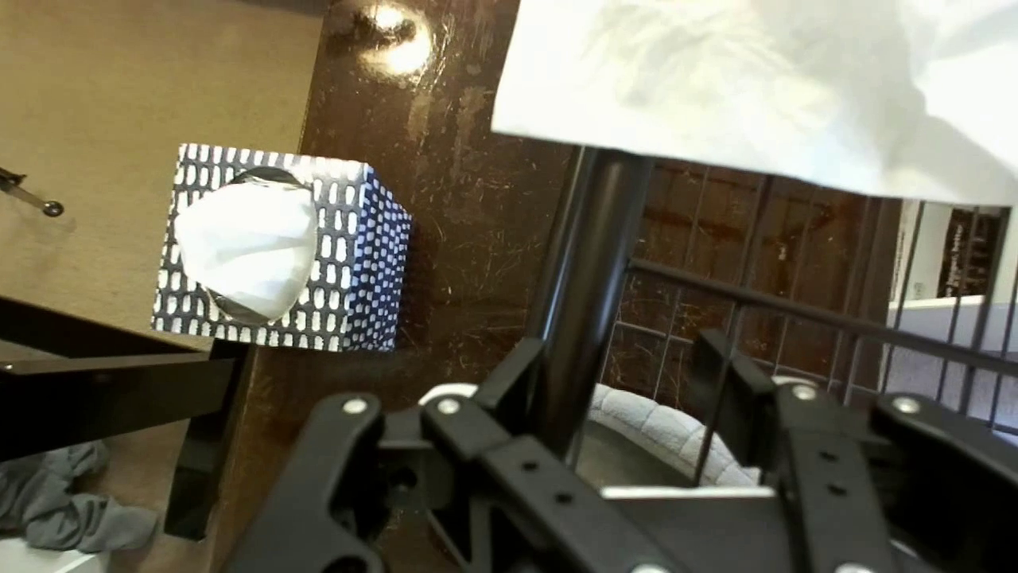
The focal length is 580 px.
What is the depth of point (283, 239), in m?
0.332
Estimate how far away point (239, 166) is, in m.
0.336
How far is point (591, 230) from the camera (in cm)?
14.2
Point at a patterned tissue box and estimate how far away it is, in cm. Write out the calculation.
Location: (340, 317)
Opposite edges: (271, 345), (296, 155)
Size in the image = √((296 − 271)² + (345 − 155)²) = 192 px
Physical size ≈ 11.0 cm
Depth = focal length × physical size / size in the image = 580 × 11.0 / 192 = 33.2 cm
